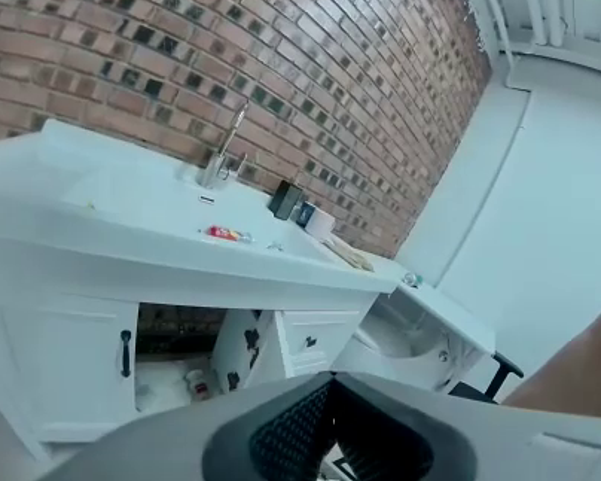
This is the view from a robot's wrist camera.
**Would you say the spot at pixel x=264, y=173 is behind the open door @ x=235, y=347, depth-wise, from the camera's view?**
Yes.

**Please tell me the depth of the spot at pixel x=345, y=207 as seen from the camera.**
Roughly 110.9 centimeters.

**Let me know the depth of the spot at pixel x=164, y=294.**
It's about 33.3 centimeters away.

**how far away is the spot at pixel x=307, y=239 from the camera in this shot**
72.9 centimeters from the camera.

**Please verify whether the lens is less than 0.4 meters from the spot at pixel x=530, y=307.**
No.

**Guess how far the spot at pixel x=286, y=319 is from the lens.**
Roughly 50.8 centimeters.

